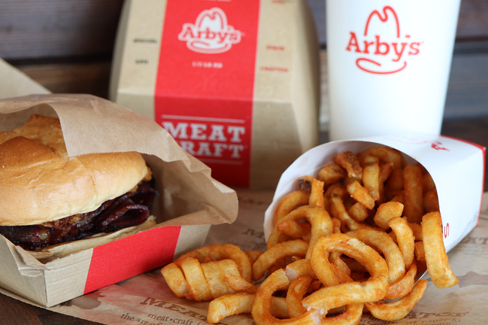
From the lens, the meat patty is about 42.7 centimeters away.
